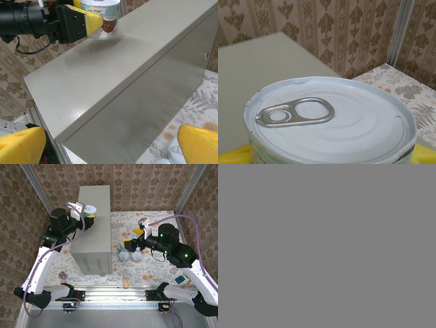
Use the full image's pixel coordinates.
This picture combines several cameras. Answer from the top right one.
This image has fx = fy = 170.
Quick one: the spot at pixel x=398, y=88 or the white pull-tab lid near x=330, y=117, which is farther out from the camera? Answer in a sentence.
For the white pull-tab lid near x=330, y=117 versus the spot at pixel x=398, y=88, the deeper object is the spot at pixel x=398, y=88.
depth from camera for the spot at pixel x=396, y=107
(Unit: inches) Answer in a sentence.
The depth of the spot at pixel x=396, y=107 is 3.2 in.
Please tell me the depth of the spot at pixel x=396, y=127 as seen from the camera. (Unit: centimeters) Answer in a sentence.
Measured from the camera, the spot at pixel x=396, y=127 is 7.0 cm away.
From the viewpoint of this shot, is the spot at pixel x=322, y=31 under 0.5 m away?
Nope.
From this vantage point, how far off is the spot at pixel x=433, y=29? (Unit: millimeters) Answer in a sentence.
The depth of the spot at pixel x=433, y=29 is 732 mm.
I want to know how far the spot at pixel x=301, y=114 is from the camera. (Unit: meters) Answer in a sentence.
The z-distance from the camera to the spot at pixel x=301, y=114 is 0.072 m.
